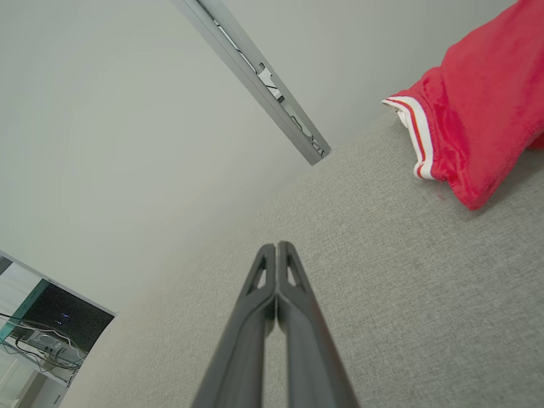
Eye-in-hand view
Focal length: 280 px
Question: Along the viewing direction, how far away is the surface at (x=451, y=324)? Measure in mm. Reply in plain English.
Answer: Somewhere near 148 mm.

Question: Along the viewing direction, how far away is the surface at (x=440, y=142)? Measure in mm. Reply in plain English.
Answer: Somewhere near 218 mm.

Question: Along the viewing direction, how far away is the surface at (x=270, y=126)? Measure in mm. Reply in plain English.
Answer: Somewhere near 701 mm.

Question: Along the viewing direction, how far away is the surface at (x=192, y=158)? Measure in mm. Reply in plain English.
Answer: Somewhere near 744 mm.

